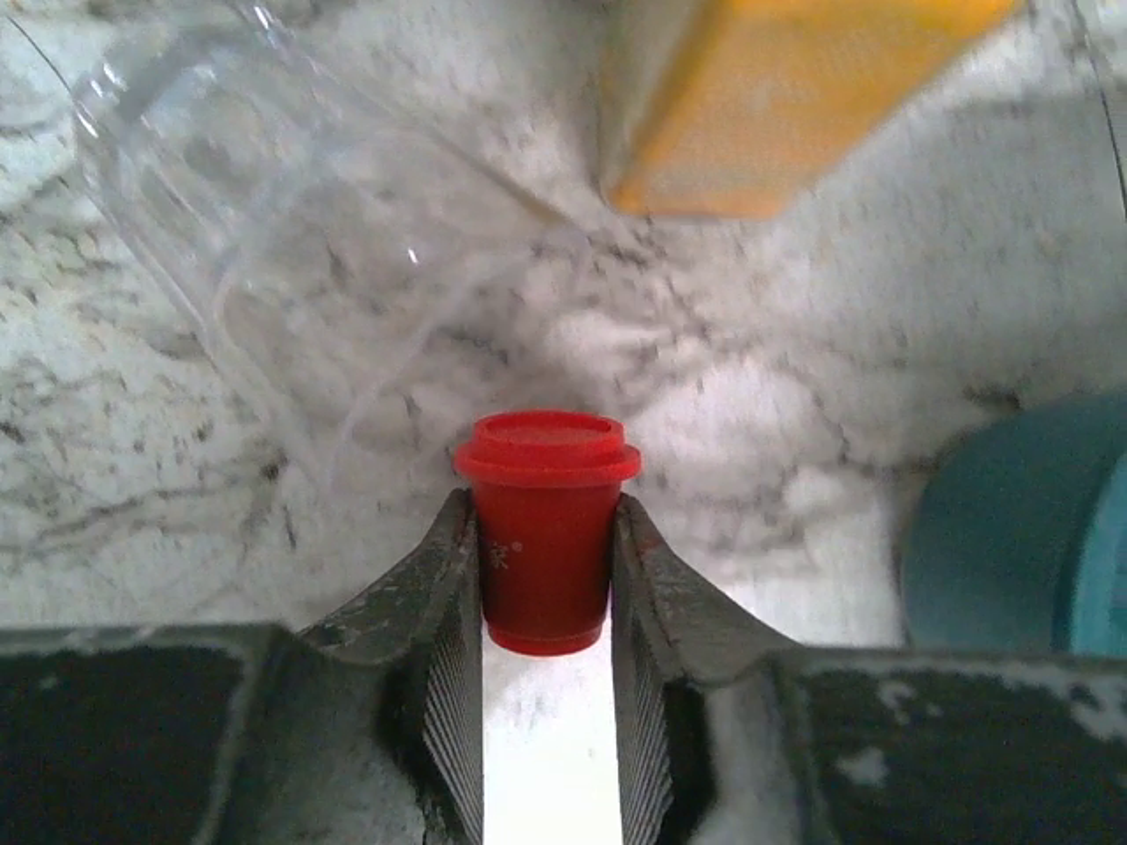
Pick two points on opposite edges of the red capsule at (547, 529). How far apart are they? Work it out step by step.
True span ≈ 4.7 cm
Edges: (547, 411), (547, 655)
Span in the image = 655 - 411 = 244 px
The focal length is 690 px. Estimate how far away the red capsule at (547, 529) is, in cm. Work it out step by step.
Depth = focal length × true span / span in the image = 690 × 4.7 / 244 = 13.3 cm
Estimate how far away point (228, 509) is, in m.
0.148
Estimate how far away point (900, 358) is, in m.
0.164
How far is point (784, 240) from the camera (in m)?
0.162
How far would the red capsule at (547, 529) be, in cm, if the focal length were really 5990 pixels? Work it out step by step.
Depth = focal length × true span / span in the image = 5990 × 4.7 / 244 = 115.4 cm
